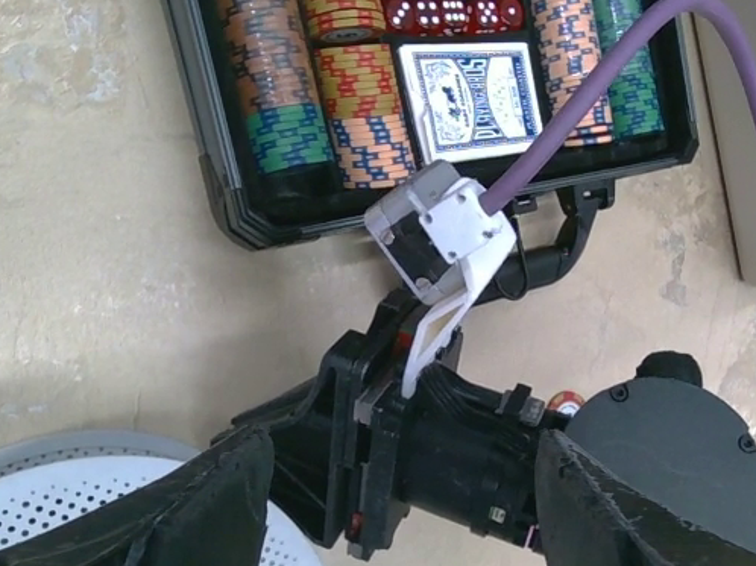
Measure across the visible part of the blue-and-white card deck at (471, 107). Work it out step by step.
Physical size ≈ 6.5 cm
Edge pixels: (463, 44), (479, 158)
Apparent size = √((479 - 463)² + (158 - 44)²) = 115 px
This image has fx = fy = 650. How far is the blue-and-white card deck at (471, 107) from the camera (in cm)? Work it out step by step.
Depth = focal length × physical size / apparent size = 650 × 6.5 / 115 = 36.7 cm
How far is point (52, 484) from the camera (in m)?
0.233
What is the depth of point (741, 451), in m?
0.171
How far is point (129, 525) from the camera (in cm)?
8.7
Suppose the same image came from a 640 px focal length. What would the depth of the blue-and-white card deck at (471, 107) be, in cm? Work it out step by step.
Depth = focal length × physical size / apparent size = 640 × 6.5 / 115 = 36.2 cm
